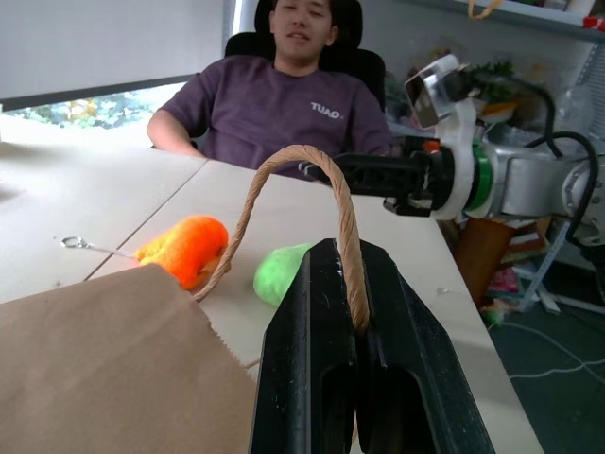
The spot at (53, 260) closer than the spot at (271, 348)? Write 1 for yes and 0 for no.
0
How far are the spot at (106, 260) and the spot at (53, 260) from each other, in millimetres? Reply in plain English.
They're about 48 millimetres apart.
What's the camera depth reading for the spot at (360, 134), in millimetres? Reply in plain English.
The spot at (360, 134) sits about 914 millimetres away.
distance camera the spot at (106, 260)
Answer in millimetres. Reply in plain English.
Roughly 386 millimetres.
